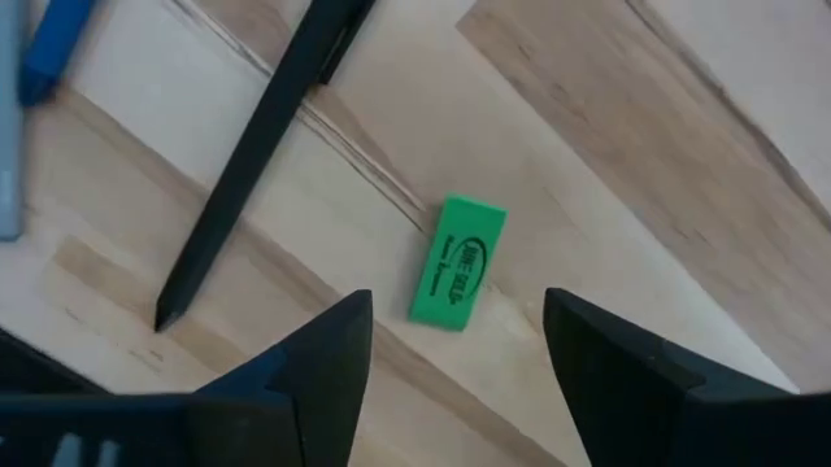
Suppose a tracker confused the two and placed the grey pen at 9,232 at the dark pen at 333,20's location. In the image, is its error toward the left or right?
a. right
b. left
a
When swapping the green eraser at 471,221 and the dark pen at 333,20, which object travels toward the left of the frame: the dark pen at 333,20 or the green eraser at 471,221?
a. the green eraser
b. the dark pen
a
Is the grey pen at 9,232 inside a full-height crop that spans from the image's left edge to the gripper?
a. no
b. yes
b
Is less or more of the blue pen at 61,25 found on the photo's right half than on its left half?
a. more
b. less
b
Were the photo printed and hung upside down on a wall, which of the blue pen at 61,25 or the green eraser at 471,221 would be seen nearer the ceiling?
a. the blue pen
b. the green eraser
b
If the photo is trimmed a little at a time from the bottom, which of the blue pen at 61,25 or the grey pen at 9,232 gets cut off first?
a. the blue pen
b. the grey pen
b
